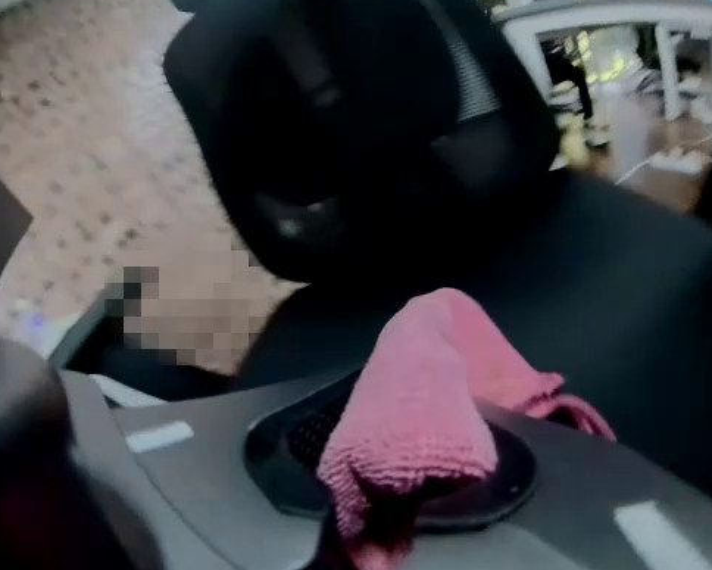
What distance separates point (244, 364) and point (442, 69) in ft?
1.359

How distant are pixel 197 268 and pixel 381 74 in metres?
1.000

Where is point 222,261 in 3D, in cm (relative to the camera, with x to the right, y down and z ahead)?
(-59.9, -9.2, 94.9)

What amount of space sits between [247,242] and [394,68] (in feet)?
1.034

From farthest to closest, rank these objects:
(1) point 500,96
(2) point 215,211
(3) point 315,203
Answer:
(2) point 215,211 > (3) point 315,203 > (1) point 500,96

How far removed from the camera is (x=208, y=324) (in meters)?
0.899

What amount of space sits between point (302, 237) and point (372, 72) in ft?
0.734

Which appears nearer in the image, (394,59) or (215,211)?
(394,59)

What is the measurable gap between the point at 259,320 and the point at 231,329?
13.9cm

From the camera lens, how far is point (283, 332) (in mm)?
293

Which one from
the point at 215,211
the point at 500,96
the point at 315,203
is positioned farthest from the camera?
the point at 215,211

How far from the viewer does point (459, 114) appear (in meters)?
0.169

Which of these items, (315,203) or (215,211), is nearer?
(315,203)

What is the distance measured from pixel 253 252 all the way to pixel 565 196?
426 mm

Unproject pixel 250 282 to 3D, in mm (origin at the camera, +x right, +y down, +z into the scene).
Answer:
(-502, -7, 1042)

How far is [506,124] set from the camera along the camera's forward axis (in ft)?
0.516

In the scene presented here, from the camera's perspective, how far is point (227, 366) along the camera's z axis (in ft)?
3.096

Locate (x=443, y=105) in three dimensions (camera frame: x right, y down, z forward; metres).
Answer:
(0.082, -0.181, 0.167)

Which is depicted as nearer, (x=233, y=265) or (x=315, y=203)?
(x=315, y=203)

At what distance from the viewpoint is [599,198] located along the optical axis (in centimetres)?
11.3

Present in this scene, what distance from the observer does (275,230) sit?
0.314 meters

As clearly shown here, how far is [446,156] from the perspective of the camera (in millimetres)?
198

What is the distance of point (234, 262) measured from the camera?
0.988 meters
